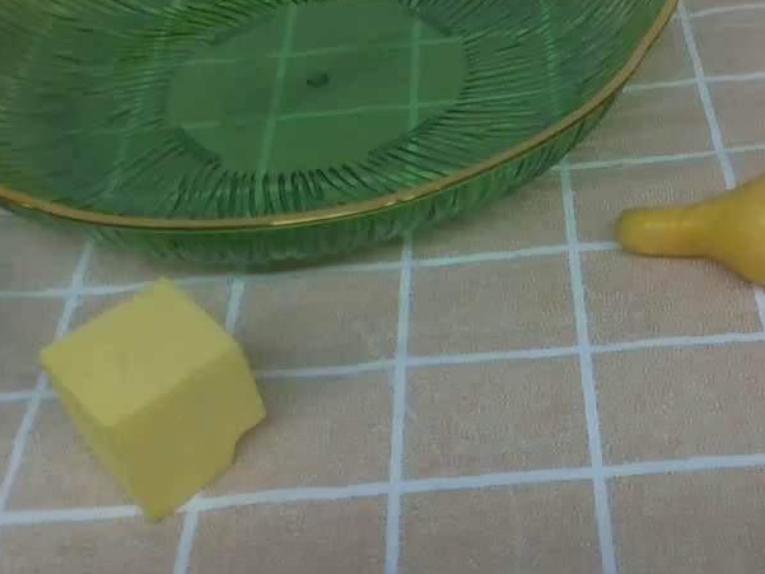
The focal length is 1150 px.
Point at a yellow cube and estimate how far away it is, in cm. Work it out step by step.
Location: (150, 377)
Edge pixels: (110, 310), (214, 477)
Span in pixels = √((214 − 110)² + (477 − 310)²) = 197 px
Actual span ≈ 4.6 cm
Depth = focal length × actual span / span in pixels = 1150 × 4.6 / 197 = 26.9 cm
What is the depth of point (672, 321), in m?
0.302
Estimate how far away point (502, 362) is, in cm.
29.8
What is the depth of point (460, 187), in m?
0.302
